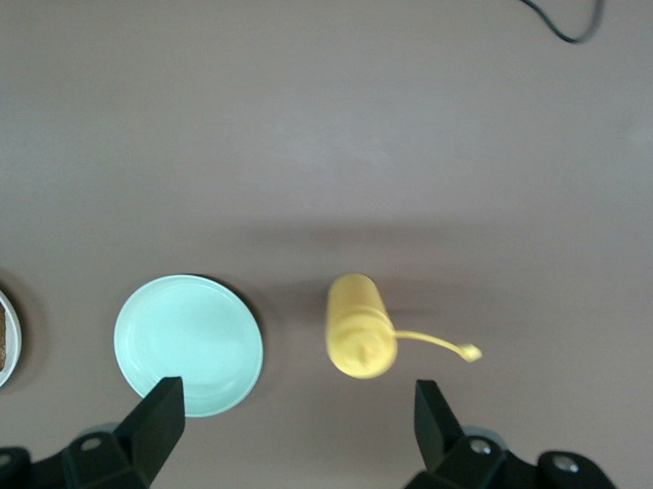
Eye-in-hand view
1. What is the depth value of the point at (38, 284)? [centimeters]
Approx. 54.0 centimetres.
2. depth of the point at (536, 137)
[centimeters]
Approx. 48.0 centimetres.
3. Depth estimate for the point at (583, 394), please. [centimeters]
Approx. 53.0 centimetres.
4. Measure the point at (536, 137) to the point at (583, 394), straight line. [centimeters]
Approx. 35.1 centimetres.
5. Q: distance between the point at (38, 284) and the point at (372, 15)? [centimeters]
Approx. 56.5 centimetres.
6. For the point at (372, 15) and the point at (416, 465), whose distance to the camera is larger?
The point at (416, 465).
